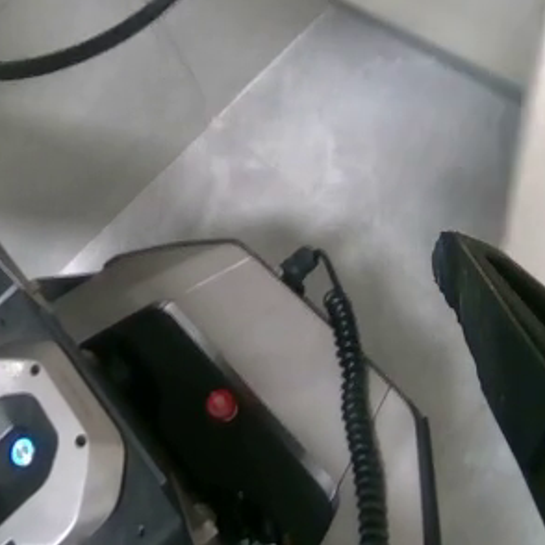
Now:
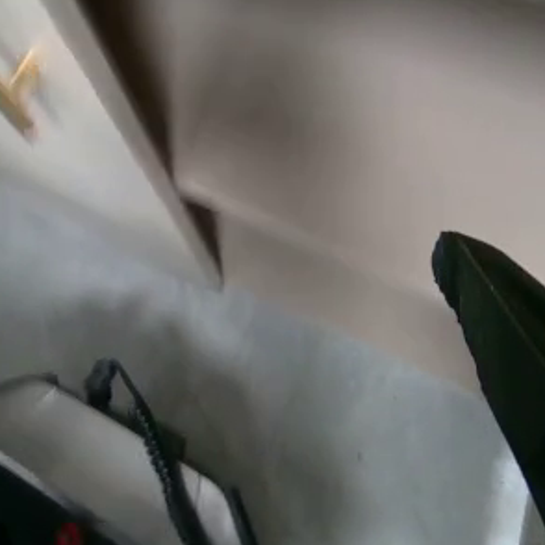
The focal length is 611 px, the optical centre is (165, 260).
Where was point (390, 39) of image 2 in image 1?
out of view
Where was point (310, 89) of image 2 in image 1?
out of view
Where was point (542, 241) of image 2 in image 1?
out of view
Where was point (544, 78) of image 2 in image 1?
out of view
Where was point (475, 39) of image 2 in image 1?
out of view
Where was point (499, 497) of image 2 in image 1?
out of view
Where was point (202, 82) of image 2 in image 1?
out of view
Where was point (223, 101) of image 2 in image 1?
out of view
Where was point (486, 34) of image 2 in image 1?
out of view
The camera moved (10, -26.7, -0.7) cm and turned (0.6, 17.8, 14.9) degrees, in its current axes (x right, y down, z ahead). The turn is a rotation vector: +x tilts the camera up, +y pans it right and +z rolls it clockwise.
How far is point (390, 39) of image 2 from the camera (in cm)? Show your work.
Match in image 1: out of view, so can't triangulate
Depth by eye ≈ 46.9 cm
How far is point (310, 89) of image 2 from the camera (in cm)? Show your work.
Match in image 1: out of view, so can't triangulate
Depth by eye ≈ 47.4 cm
